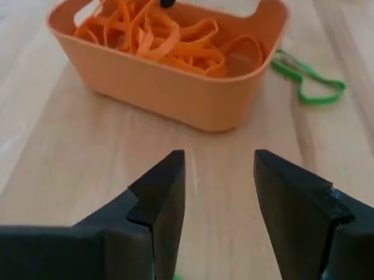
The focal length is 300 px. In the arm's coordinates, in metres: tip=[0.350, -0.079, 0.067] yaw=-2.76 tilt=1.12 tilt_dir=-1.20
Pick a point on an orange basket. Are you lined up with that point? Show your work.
Orange basket: at (171, 57)
Going straight down, the gripper lands at: (209, 244)
Offset right in the picture ~ -0.024 m
Offset up in the picture ~ 0.114 m
Picture right, in the arm's axes = (cos(yaw), sin(yaw)) = (cos(-2.76), sin(-2.76)) = (-0.928, -0.372)
Picture up, in the arm's axes = (-sin(yaw), cos(yaw)) = (0.372, -0.928)
Move = offset right * picture right + offset up * picture up = -0.024 * (-0.928, -0.372) + 0.114 * (0.372, -0.928) = (0.065, -0.097) m
New position = tip + move = (0.350, -0.079) + (0.065, -0.097) = (0.415, -0.176) m
Length of the move = sqrt(0.065**2 + (-0.097)**2) = 0.117 m
Lined up (within 0.02 m)? 0.117 >= 0.02, so no
